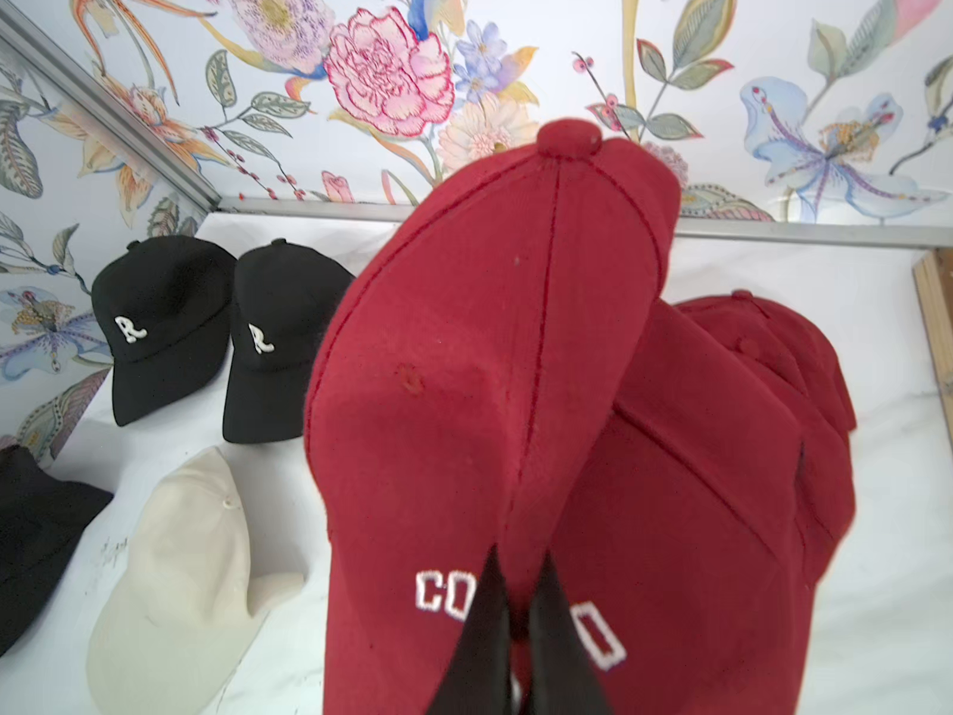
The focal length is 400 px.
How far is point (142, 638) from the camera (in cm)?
39.5
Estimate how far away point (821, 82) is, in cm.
34.8
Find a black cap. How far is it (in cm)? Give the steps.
Location: (162, 291)
Opposite edges: (155, 237), (185, 395)
Size in the image = sqrt((185 - 155)^2 + (395 - 237)^2) = 161 px
Real size ≈ 19.1 cm
Distance from the camera = focal length * real size / size in the image = 400 * 19.1 / 161 = 47.5 cm
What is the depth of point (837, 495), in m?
0.258
